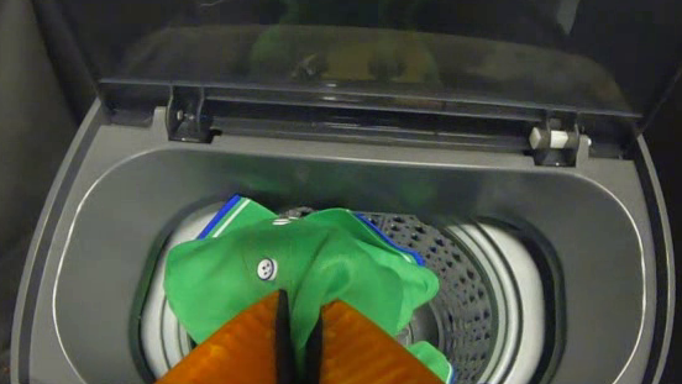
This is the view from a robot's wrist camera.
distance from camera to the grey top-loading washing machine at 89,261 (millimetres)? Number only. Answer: 212
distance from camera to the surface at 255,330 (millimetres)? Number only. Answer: 119
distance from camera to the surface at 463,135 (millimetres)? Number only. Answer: 248
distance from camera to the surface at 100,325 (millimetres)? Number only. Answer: 209
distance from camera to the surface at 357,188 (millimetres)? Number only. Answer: 259
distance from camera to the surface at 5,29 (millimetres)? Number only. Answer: 393
